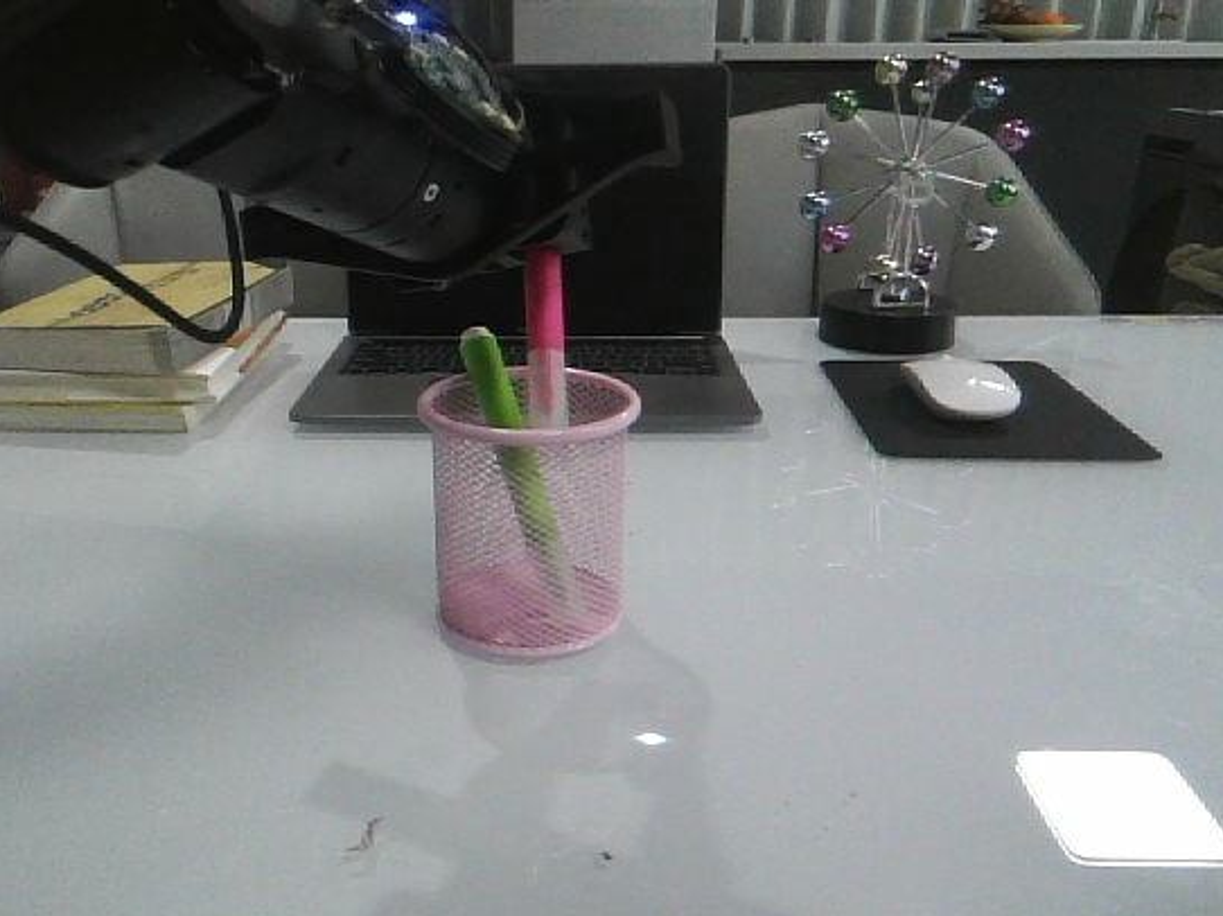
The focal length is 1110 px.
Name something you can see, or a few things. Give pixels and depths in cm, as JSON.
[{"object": "black mouse pad", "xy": [896, 409], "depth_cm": 73.8}, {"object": "ferris wheel desk toy", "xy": [874, 219], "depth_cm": 112.0}, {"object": "white computer mouse", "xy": [960, 389], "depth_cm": 70.6}]
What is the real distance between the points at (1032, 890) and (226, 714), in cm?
28.4
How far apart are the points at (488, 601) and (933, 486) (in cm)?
30.9
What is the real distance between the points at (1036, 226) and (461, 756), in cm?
89.6
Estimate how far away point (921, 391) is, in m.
0.72
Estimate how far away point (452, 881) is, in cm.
34.0
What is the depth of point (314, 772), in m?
0.39
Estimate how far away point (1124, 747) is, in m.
0.40
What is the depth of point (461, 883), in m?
0.34
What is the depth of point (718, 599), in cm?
50.6
